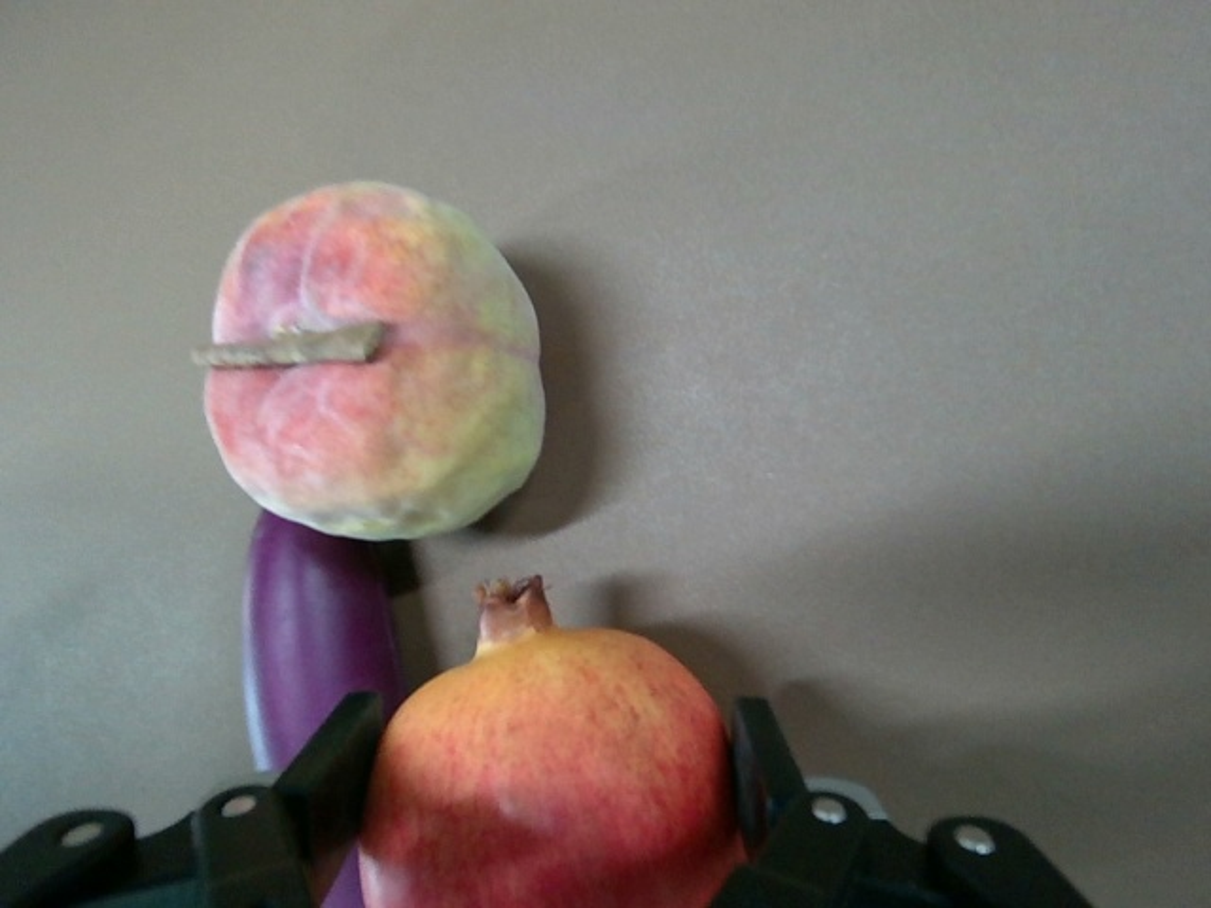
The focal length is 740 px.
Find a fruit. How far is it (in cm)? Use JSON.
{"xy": [557, 770], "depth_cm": 12.3}
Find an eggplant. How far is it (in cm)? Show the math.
Pixel: (316, 600)
Edge pixels: (245, 643), (394, 630)
Apparent span = sqrt((394 - 245)**2 + (643 - 630)**2) = 150 px
True span ~ 3.8 cm
Distance from the camera = focal length * true span / apparent span = 740 * 3.8 / 150 = 18.7 cm
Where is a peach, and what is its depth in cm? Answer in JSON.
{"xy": [398, 445], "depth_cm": 14.0}
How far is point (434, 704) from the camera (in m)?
0.138
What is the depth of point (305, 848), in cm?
11.5
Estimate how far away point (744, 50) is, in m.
0.179
